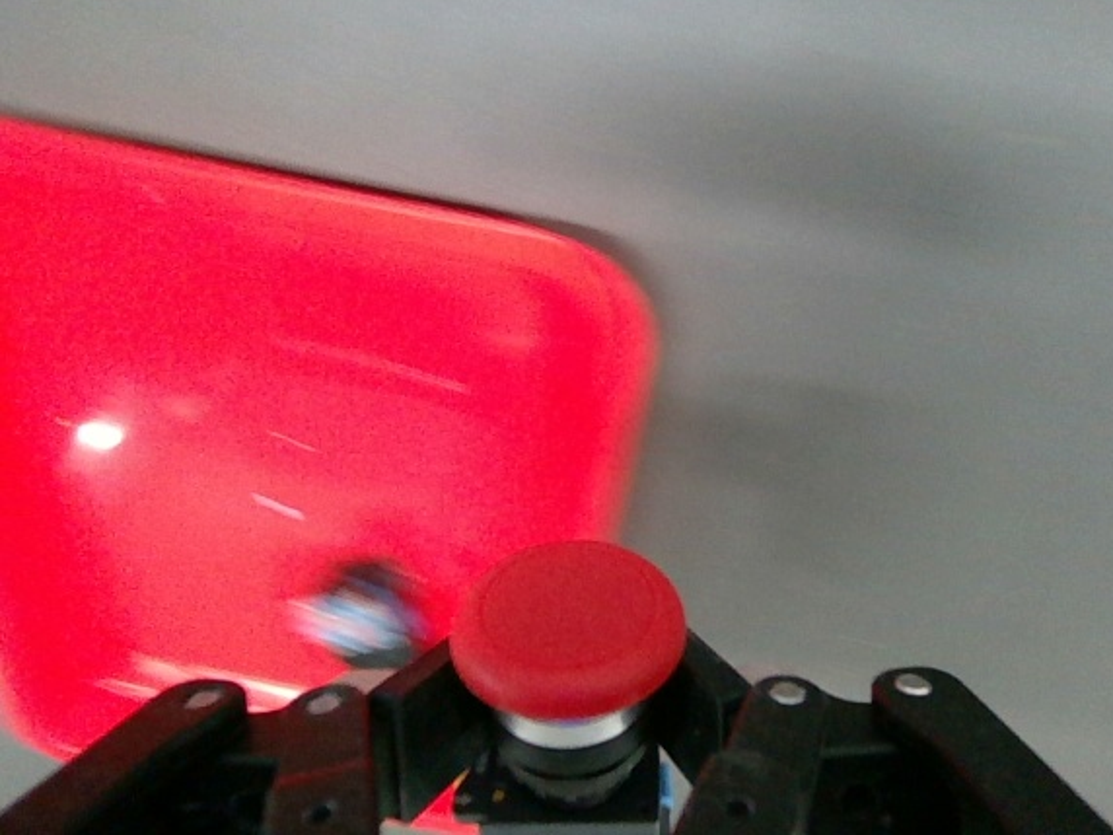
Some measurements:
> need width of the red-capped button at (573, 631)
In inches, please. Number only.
1.4
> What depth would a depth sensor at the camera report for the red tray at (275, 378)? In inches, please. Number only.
11.4
